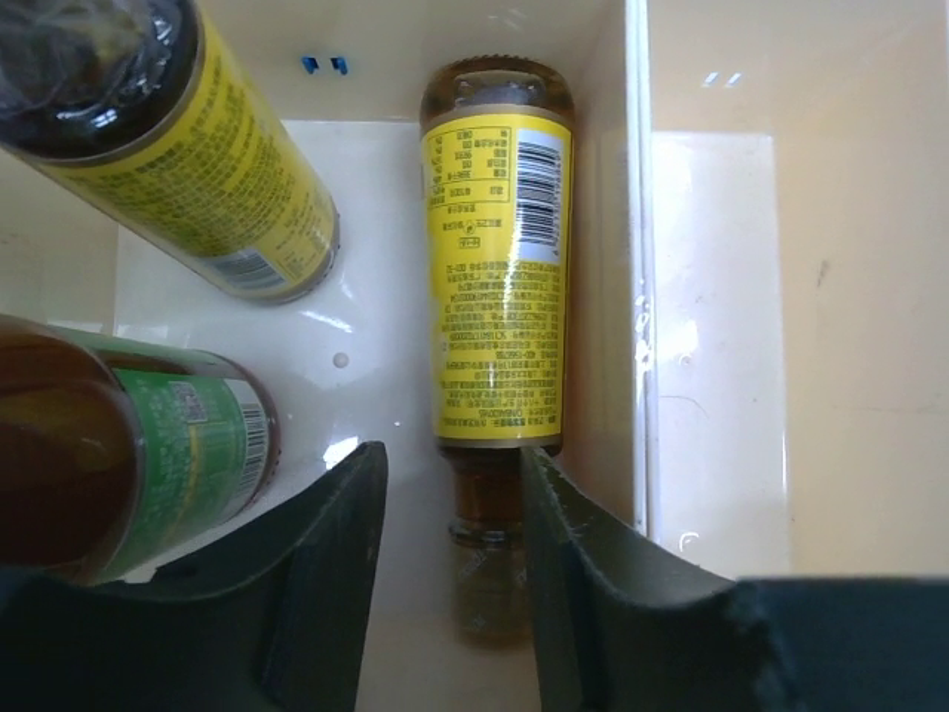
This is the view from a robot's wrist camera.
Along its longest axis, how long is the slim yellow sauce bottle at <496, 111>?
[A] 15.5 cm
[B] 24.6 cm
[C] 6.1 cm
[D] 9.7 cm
A
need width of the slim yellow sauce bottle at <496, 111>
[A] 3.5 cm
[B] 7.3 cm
A
